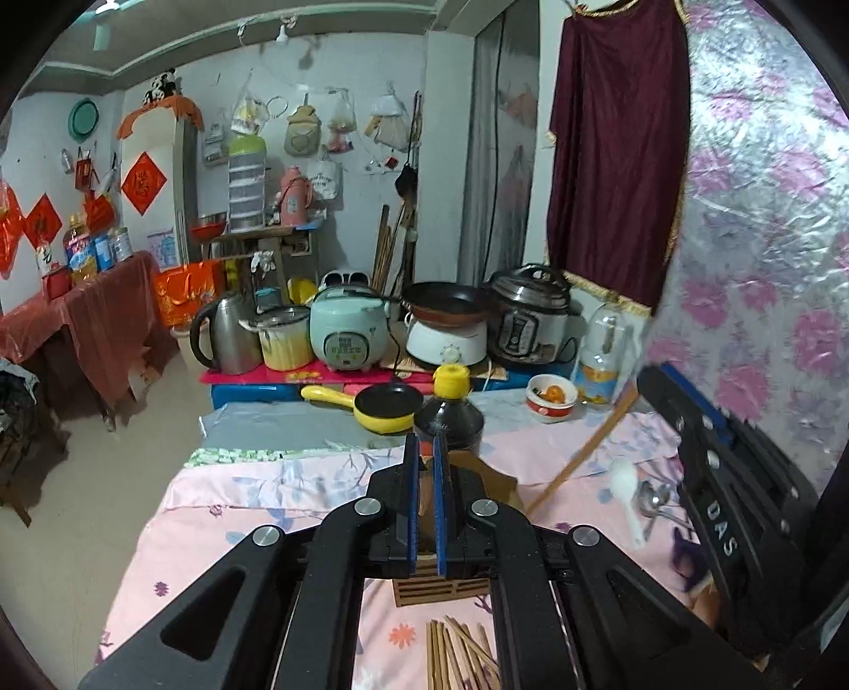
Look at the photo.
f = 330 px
The white spoon seen at (623, 473) to the yellow cap seen at (449, 377), how far?
a: 0.42 m
b: 0.65 m
a
Tell me the width of the yellow cap seen at (449, 377) in the real world.
a: 0.03 m
b: 0.07 m
c: 0.05 m
a
So how far is the kettle seen at (237, 353) from the yellow pan seen at (378, 406)?
a: 0.22 m
b: 0.32 m
c: 0.47 m
d: 0.15 m
c
